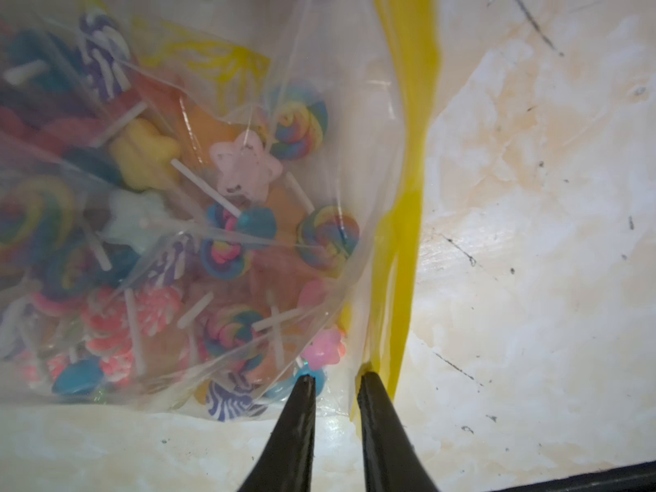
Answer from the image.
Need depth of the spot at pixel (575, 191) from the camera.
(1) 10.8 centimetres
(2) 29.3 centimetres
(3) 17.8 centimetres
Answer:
(1) 10.8 centimetres
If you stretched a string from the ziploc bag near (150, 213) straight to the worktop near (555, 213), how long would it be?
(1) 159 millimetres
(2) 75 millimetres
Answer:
(1) 159 millimetres
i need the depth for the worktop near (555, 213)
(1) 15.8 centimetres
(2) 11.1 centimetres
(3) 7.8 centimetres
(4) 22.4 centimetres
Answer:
(2) 11.1 centimetres
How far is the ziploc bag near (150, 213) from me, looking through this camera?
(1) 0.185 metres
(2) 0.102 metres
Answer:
(2) 0.102 metres
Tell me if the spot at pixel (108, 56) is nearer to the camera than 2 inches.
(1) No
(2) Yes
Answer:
(1) No
